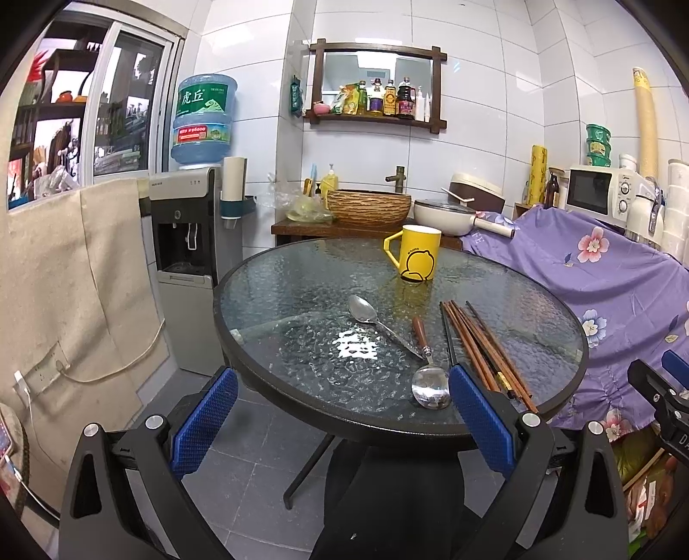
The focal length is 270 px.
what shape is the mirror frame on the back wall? The mirror frame is rectangular.
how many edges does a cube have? 12 edges
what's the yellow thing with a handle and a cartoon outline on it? It's a yellow mug.
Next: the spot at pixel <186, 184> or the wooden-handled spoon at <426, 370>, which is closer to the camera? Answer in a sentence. From the camera's viewpoint, the closer of the spot at pixel <186, 184> and the wooden-handled spoon at <426, 370> is the wooden-handled spoon at <426, 370>.
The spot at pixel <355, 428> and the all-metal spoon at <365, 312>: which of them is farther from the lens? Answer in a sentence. Between the spot at pixel <355, 428> and the all-metal spoon at <365, 312>, the one lying at greater depth is the all-metal spoon at <365, 312>.
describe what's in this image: A gripper-mounted camera looks over a round glass-topped table holding a mug, spoons and chopsticks in a white-tiled room, with a water dispenser on the left and a microwave on the right.
